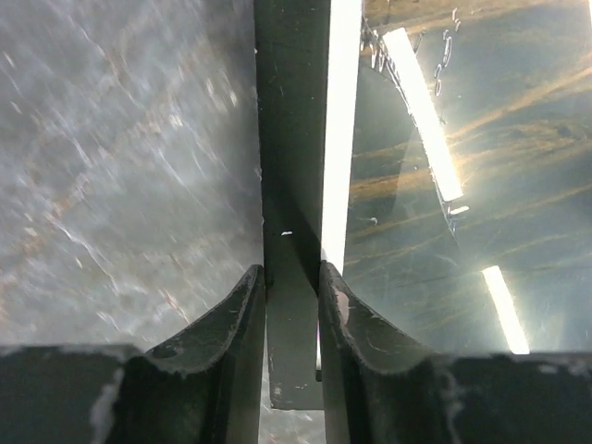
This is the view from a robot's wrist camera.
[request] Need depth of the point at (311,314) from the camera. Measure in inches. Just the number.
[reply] 6.2
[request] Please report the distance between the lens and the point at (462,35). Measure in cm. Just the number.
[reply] 12.4
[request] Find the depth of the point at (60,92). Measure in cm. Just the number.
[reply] 13.4
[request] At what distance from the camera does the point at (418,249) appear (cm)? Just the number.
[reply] 16.4
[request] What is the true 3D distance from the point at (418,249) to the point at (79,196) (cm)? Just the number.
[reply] 13.6
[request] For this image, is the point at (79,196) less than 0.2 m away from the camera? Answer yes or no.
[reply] Yes
